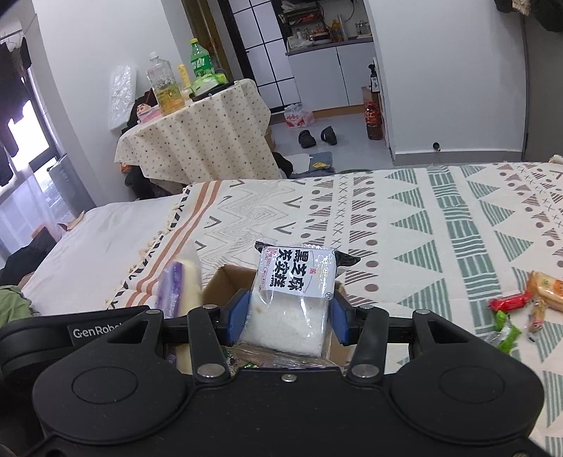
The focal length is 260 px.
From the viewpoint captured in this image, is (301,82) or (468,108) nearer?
(468,108)

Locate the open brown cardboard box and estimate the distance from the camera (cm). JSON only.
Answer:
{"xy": [225, 277], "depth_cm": 31.3}

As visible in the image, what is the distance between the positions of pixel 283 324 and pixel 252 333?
1.6cm

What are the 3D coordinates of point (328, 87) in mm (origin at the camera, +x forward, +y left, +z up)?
(2326, -389, 1432)

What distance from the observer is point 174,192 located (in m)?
1.234

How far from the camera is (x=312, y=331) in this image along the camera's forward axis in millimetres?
118

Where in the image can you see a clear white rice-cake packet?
(291,302)

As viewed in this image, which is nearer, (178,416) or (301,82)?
(178,416)

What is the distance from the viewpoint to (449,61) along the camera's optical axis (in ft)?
3.224

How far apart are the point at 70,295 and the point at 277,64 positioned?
307.3cm

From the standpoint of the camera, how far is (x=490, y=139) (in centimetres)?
117.1

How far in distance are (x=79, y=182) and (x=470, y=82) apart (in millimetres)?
2627

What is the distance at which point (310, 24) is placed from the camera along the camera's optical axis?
221.2 cm

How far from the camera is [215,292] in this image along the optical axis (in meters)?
0.299

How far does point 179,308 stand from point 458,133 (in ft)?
5.388

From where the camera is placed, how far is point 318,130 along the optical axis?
2227mm

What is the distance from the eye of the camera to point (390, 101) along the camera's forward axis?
1257mm

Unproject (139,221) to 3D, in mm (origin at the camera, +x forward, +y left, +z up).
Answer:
(728, 468, 30)

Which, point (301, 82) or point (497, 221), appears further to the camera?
point (301, 82)
